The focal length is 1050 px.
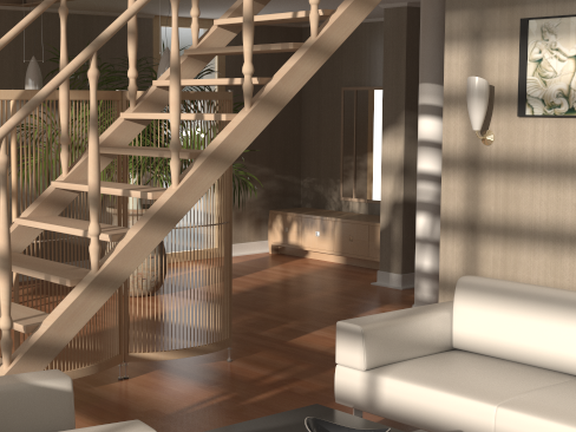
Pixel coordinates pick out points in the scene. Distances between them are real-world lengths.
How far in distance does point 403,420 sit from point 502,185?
1.49 m

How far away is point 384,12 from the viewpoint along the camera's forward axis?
8.97 meters

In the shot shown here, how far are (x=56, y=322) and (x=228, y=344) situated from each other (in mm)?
2267

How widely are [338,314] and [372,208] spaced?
2922 mm

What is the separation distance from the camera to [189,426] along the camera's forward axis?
16.7 feet

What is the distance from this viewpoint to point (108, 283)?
14.2 feet

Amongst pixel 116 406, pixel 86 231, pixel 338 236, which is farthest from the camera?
pixel 338 236

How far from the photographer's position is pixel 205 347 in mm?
6159

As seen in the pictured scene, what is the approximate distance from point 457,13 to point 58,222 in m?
2.38

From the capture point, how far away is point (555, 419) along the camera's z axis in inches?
161

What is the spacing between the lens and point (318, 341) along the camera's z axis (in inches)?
275

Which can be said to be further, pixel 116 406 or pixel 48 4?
pixel 116 406

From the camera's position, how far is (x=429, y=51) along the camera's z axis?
7391 mm

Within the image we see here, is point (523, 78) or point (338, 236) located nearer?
point (523, 78)

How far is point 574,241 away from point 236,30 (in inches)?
84.7

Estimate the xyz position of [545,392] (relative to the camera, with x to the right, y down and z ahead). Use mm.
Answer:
(1047, 720, 4394)

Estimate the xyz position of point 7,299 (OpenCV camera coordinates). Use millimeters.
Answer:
(-1099, 327, 4031)

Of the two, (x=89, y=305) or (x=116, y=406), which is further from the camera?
(x=116, y=406)

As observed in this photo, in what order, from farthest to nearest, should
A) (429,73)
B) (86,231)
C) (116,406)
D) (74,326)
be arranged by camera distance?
(429,73) > (116,406) > (86,231) > (74,326)

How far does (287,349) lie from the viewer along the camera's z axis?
674 cm

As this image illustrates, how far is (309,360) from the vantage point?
255 inches

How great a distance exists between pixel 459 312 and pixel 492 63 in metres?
1.31

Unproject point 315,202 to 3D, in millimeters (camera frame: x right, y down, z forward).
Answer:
(290, -145, 11245)
